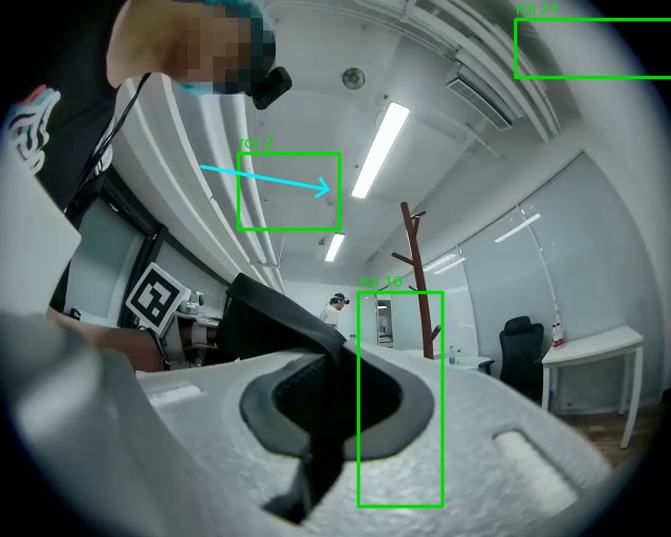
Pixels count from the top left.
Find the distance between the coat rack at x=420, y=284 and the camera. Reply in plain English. About 0.54 metres.
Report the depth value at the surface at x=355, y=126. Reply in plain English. Around 1.64 metres.
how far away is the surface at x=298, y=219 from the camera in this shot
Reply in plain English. I'd say 3.32 metres.
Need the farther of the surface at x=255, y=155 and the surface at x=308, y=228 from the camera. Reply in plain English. The surface at x=308, y=228, it's more distant.
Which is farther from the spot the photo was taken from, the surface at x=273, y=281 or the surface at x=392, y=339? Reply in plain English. The surface at x=392, y=339 is further.
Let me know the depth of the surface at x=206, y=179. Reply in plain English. That's 0.80 metres.
